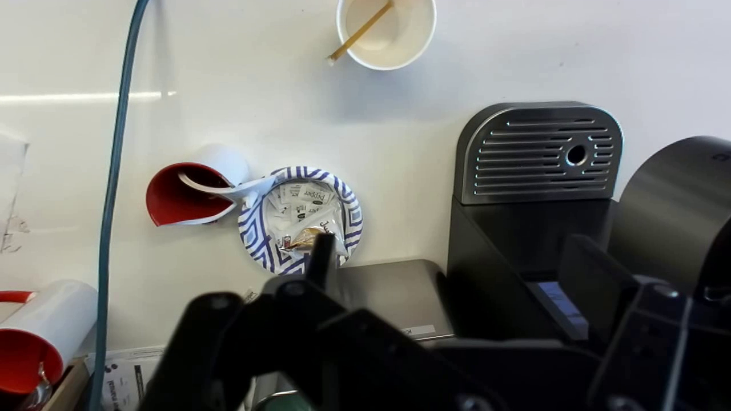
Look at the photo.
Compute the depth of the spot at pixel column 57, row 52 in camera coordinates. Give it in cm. 45.1 centimetres
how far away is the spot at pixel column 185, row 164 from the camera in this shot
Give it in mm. 394 millimetres
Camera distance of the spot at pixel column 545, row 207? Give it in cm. 51.6 centimetres
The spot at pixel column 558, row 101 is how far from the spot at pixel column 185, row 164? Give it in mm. 438 millimetres
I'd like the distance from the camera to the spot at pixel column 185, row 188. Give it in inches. 18.5 inches
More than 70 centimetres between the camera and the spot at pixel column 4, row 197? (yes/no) no
